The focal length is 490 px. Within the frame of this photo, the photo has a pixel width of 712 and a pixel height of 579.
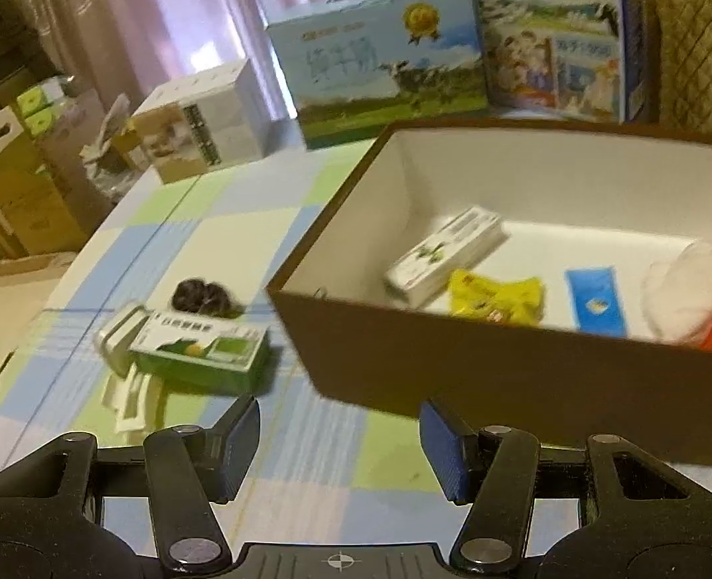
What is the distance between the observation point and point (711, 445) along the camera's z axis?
0.802 ft

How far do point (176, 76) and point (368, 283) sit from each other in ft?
5.29

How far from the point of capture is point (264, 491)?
0.34m

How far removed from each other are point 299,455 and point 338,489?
0.146ft

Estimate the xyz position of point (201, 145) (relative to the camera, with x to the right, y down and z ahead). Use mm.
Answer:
(-237, -223, 719)

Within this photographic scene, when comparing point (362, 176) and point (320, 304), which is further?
point (362, 176)

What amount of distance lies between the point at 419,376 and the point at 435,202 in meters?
0.26

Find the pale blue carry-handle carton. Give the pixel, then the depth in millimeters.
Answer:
(375,62), 618 millimeters

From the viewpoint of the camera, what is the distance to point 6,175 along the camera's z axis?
3.748 feet

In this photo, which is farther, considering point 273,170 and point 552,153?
point 273,170

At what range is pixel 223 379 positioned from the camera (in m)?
0.40

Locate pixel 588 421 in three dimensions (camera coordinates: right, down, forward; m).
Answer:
(0.145, 0.082, 0.277)

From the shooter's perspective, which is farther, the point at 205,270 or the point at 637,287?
the point at 205,270

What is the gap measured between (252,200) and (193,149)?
16.6 centimetres

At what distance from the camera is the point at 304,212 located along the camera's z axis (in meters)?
0.60

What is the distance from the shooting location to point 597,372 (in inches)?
9.60

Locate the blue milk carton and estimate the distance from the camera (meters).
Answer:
[551,22], 0.546 meters

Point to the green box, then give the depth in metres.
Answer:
(202, 353), 0.402 metres

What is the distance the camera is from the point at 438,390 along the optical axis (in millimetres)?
317

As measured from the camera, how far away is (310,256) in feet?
1.18
